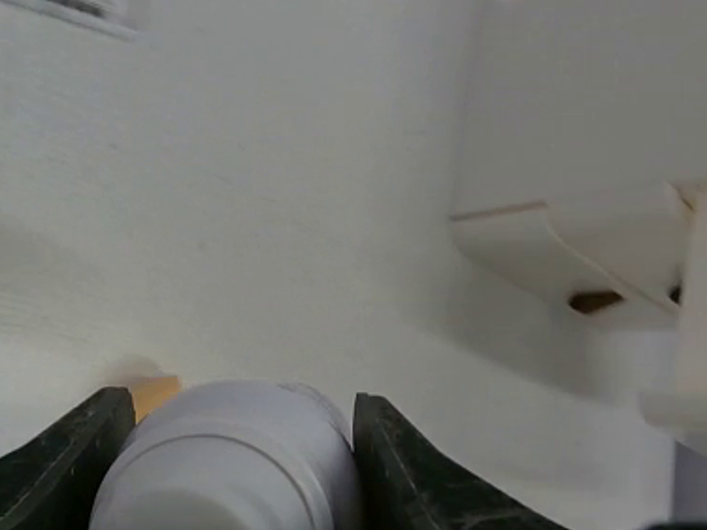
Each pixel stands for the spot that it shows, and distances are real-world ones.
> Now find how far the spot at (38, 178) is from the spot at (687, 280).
About 35.3 cm apart.
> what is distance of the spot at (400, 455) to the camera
Estimated at 10.5 cm.
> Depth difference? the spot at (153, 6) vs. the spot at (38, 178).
Estimated 5.5 cm.
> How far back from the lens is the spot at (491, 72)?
Looks like 57.4 cm.
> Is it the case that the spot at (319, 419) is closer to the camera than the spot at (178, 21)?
yes
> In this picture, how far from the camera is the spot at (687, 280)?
It's about 43.9 cm away.
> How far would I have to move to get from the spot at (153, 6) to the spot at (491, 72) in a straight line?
My estimate is 27.6 cm.
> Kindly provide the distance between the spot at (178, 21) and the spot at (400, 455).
Straight line: 34.9 cm.
